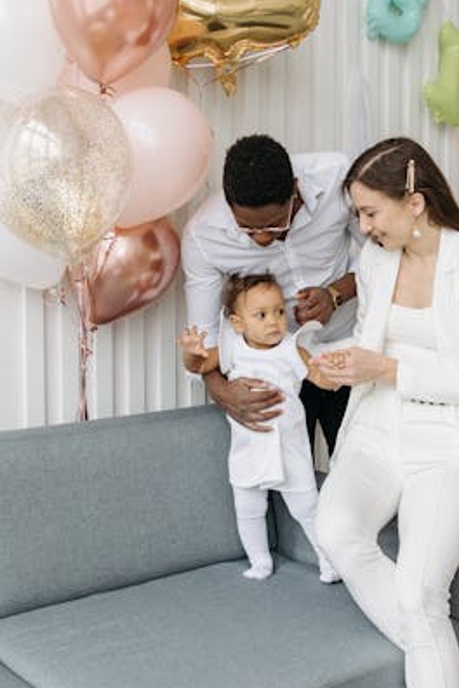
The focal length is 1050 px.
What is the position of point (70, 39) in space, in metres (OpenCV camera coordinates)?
(-0.35, -0.68, 2.34)

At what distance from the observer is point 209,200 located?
110 inches

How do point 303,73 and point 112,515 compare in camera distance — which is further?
point 303,73

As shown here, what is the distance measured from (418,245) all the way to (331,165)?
42 centimetres

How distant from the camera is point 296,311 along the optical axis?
2.78 meters

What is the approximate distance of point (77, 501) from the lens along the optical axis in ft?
7.89

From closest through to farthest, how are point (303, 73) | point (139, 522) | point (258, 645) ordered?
point (258, 645) → point (139, 522) → point (303, 73)

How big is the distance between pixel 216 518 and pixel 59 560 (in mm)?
442

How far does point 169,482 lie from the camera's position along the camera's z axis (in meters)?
2.57

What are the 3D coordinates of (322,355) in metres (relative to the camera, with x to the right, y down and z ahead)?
(0.21, 0.03, 2.41)

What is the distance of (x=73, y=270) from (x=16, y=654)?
94 cm

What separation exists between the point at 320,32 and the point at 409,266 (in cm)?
113

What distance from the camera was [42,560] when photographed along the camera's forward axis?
2.33m

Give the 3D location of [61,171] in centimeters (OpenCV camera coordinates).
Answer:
(-34, -35, 215)

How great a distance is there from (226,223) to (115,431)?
0.60m

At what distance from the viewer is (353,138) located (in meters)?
3.43

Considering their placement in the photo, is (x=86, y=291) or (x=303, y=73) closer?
(x=86, y=291)

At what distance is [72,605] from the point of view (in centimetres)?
234

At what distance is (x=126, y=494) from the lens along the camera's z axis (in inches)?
98.0

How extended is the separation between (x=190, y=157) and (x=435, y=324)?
71cm

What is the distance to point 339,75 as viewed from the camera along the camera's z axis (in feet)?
11.2

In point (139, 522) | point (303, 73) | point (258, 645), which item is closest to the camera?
point (258, 645)

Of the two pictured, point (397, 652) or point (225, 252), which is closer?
point (397, 652)
